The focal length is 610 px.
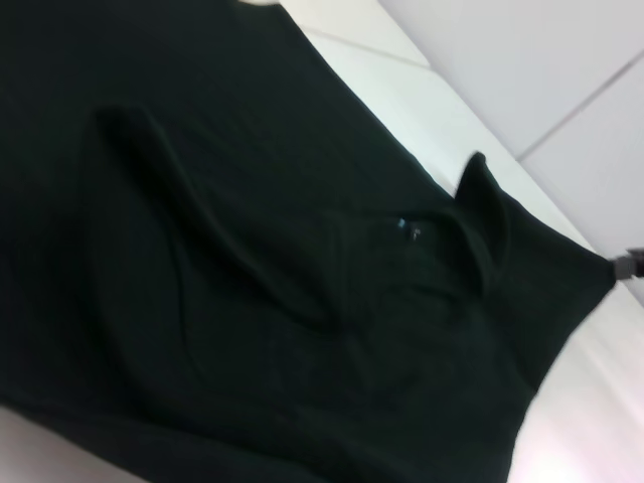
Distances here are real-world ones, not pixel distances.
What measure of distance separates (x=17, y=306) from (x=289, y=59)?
397mm

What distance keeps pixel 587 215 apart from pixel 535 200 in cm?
10.9

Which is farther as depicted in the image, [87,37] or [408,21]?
[408,21]

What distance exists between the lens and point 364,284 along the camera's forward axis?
40.0cm

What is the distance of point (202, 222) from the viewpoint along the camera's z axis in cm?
31.6

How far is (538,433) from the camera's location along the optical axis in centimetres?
43.2

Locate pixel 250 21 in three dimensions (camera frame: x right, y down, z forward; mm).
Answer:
(-60, -204, 562)

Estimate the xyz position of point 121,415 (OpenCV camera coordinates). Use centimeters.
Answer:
(-7.3, 6.4, 23.2)

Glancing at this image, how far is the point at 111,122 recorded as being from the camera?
321mm

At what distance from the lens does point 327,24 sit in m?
0.755

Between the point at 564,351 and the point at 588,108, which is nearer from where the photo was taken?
the point at 564,351

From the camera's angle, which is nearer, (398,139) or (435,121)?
(398,139)

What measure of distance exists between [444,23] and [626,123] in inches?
12.80

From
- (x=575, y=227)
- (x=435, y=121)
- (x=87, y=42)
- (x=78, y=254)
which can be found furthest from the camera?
(x=575, y=227)

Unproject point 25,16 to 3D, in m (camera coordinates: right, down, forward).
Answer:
(-0.164, -0.129, 0.349)

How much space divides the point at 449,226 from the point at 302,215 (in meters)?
0.175

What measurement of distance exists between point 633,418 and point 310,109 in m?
0.411

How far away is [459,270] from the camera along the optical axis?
0.503 meters

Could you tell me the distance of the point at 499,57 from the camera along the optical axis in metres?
0.969

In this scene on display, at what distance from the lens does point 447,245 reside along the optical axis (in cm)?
51.7

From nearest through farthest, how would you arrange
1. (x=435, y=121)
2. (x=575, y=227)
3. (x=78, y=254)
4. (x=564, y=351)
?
(x=78, y=254)
(x=564, y=351)
(x=435, y=121)
(x=575, y=227)

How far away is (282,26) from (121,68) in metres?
0.263

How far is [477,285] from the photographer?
500 mm
